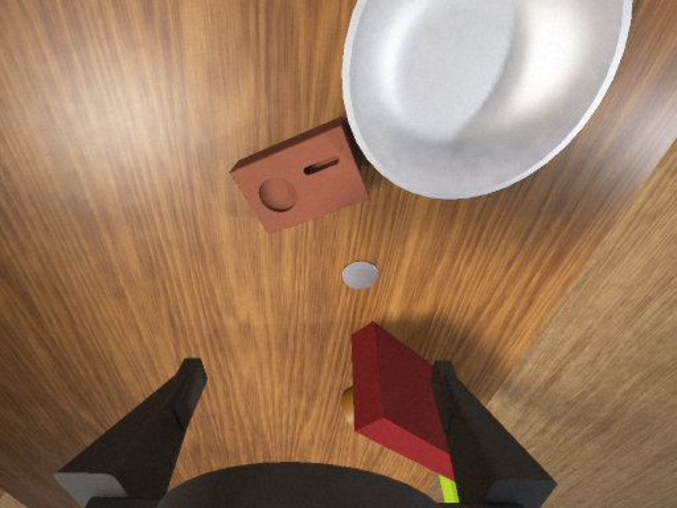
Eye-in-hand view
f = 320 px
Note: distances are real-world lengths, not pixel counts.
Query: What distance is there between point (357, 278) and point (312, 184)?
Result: 8.5 centimeters.
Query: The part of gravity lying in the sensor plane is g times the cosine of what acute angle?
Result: 54 deg.
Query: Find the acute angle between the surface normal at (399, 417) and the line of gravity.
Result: 89 deg.
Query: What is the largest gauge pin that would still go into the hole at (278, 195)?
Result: 2.1 centimeters.
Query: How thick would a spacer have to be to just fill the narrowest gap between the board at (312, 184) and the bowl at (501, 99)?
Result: 0.8 centimeters.
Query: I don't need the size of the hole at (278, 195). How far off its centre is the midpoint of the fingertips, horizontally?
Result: 4.9 centimeters.
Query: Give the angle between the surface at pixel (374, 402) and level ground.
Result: 89 deg.
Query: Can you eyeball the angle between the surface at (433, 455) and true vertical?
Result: 89 deg.
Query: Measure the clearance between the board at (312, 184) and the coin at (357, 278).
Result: 5.0 centimeters.
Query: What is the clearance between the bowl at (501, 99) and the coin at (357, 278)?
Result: 7.2 centimeters.
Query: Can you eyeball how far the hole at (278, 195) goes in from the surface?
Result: 0.4 centimeters.
